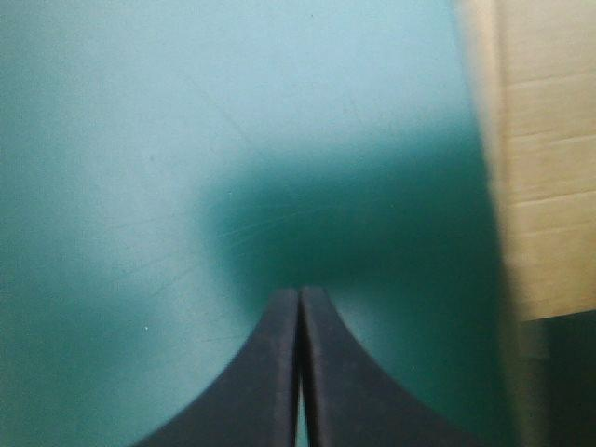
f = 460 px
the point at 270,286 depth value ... 31 cm
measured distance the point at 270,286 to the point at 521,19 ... 33 cm
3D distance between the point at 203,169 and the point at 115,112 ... 6 cm
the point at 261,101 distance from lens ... 33 cm
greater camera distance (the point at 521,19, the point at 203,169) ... the point at 521,19
